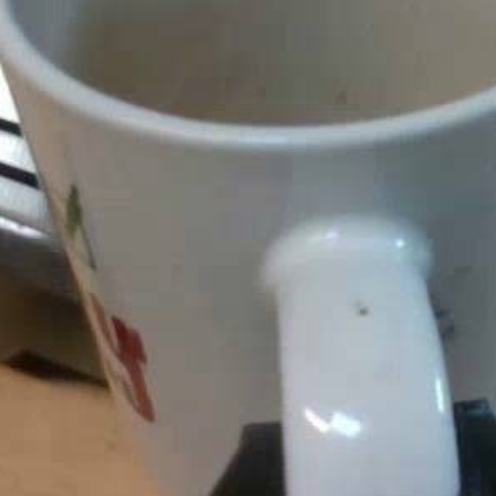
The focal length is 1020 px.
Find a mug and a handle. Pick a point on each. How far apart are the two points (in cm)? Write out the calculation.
Mug: pixel (310, 66), depth ≈ 18.9 cm
Handle: pixel (370, 456), depth ≈ 9.2 cm
Offset in the image plane ≈ 5.4 cm
Depth offset = 18.9 − 9.2 = 9.7 cm
Total distance = √(offset in the image plane² + depth offset²) = √(5.4² + 9.7²) = 11.1 cm
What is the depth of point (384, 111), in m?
0.193
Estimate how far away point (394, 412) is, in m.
0.095
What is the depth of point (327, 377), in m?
0.096
